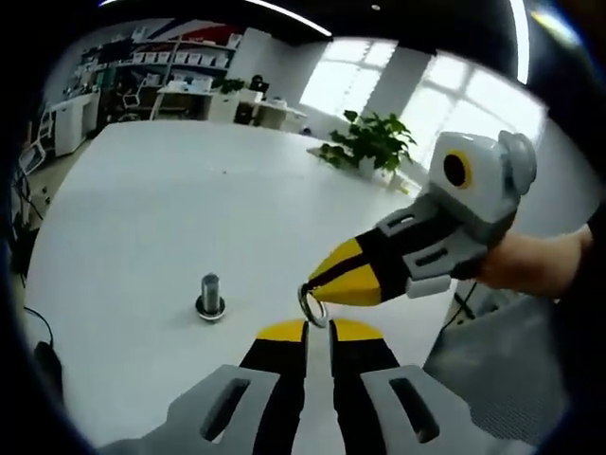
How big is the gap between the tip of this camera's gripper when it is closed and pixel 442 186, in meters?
0.133

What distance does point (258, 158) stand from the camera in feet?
2.043

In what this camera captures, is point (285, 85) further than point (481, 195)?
Yes

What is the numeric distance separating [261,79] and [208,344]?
4.331 m

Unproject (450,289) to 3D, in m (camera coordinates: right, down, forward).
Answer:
(0.395, 0.173, 0.478)

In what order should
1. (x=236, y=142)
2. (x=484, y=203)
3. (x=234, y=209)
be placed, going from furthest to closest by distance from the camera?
(x=236, y=142) → (x=234, y=209) → (x=484, y=203)

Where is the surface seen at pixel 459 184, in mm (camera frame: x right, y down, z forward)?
(101, -33, 112)

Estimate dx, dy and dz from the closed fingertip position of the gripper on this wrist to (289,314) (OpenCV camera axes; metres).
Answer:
(-0.033, 0.060, 0.125)

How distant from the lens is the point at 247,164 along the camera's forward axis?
552mm

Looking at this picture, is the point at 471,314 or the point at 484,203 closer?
the point at 484,203

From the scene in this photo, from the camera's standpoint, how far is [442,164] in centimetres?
12.1

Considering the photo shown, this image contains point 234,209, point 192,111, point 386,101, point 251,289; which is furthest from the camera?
point 192,111

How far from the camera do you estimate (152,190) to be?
0.301m

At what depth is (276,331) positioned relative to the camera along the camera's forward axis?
0.089 meters

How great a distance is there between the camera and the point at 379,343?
0.243ft

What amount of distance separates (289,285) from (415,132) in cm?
266.9

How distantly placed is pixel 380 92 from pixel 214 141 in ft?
9.318

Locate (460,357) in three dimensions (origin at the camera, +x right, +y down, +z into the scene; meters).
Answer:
(0.246, 0.216, 0.222)

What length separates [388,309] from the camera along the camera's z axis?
1.077 feet

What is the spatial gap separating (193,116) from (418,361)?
4.026 metres

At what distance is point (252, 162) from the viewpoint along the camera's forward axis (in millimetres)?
577

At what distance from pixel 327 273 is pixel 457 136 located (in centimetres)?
14.2

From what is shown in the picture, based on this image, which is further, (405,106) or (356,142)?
(405,106)

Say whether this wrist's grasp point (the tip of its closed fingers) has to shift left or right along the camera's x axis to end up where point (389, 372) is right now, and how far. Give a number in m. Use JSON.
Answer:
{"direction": "right", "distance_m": 0.029}

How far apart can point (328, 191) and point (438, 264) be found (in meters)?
0.538

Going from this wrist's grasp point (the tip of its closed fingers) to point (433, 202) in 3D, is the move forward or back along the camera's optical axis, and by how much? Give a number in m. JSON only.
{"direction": "forward", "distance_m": 0.032}

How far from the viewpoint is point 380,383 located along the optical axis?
0.049 meters
